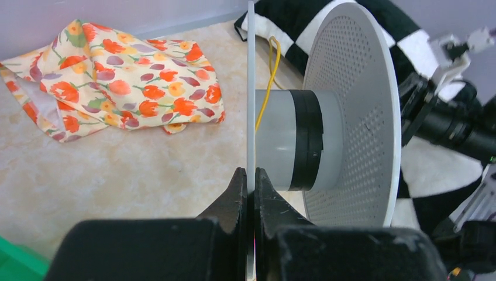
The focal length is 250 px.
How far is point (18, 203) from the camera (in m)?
0.382
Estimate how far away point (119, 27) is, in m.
0.541
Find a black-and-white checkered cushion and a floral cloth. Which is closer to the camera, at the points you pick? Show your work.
Black-and-white checkered cushion: at (441, 174), depth ≈ 47.3 cm
Floral cloth: at (106, 79), depth ≈ 41.5 cm
Depths: 41.5 < 47.3
Closer to the camera: floral cloth
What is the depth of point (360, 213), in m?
0.137
